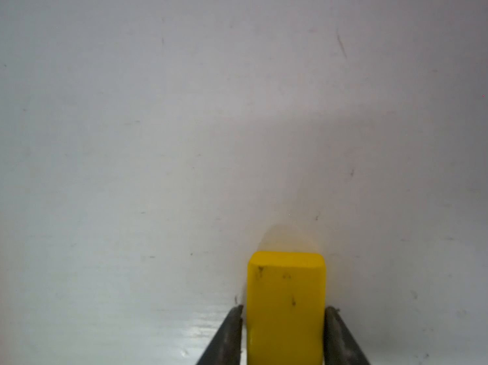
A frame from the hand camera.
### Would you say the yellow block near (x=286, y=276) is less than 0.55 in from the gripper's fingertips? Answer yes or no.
no

